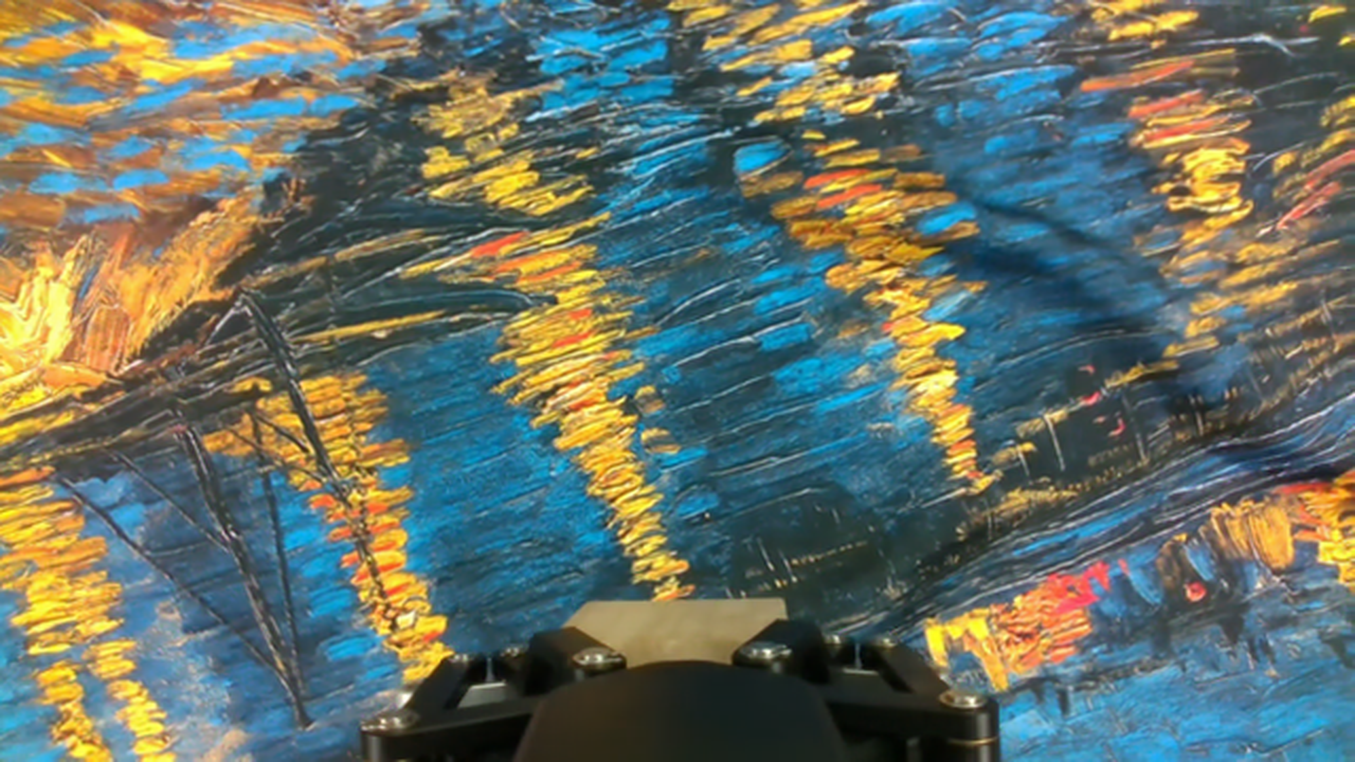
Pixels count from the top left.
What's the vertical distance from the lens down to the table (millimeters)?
412 mm

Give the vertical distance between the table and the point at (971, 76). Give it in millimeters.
0 mm

